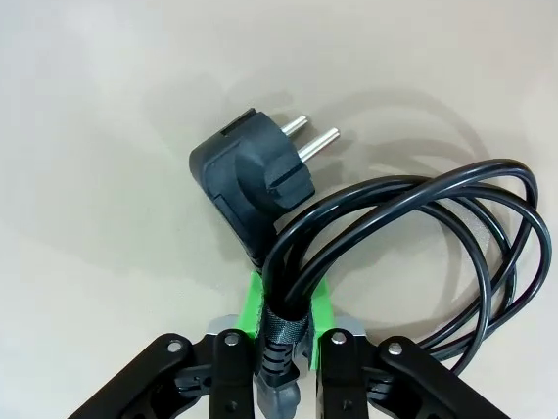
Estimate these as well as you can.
farther from camera (the round two-pin plug at x=252, y=170 vs the spot at pixel x=51, y=162): spot at pixel x=51, y=162
measured depth of the spot at pixel x=480, y=61 (centimetres): 12
real distance the spot at pixel x=531, y=95 to the round two-pin plug at x=252, y=170 (centimetres): 13
the spot at pixel x=480, y=61 to the spot at pixel x=512, y=95 straight line (centimetres): 2
the spot at pixel x=277, y=0/the spot at pixel x=105, y=261 farther from lens: spot at pixel x=105, y=261
est. distance the spot at pixel x=51, y=162 to the spot at pixel x=105, y=261 (centimetres): 5
